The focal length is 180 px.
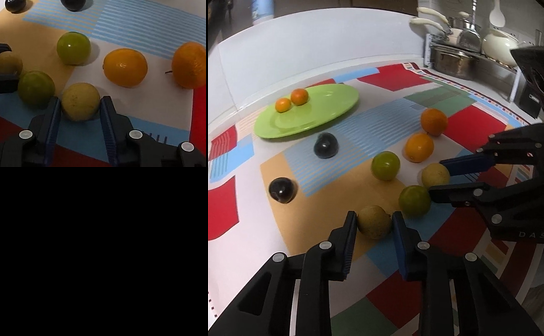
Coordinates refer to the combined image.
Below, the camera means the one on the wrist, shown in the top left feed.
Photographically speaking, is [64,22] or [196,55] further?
[64,22]

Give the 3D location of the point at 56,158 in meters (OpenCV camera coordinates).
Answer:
(-0.031, 0.055, 0.114)

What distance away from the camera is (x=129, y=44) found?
172mm

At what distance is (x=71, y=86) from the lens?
11.9 centimetres

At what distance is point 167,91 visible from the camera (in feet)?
0.488

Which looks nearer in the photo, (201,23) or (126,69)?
(126,69)

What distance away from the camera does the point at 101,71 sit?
15.3 centimetres

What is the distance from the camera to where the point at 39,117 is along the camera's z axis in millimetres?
93

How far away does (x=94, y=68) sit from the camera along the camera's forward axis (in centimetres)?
15.5

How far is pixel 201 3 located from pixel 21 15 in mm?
268

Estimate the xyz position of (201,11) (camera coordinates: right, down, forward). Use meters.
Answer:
(0.153, -0.101, 0.220)

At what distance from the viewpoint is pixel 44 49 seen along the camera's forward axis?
0.160 metres

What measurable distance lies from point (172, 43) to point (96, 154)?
13.6cm

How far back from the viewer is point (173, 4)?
21.9cm

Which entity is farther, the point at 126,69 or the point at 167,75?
the point at 167,75

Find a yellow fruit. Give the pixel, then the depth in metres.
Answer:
(80, 101), 0.111 metres

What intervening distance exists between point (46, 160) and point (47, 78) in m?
0.066

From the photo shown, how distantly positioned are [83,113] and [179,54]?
9.1 centimetres
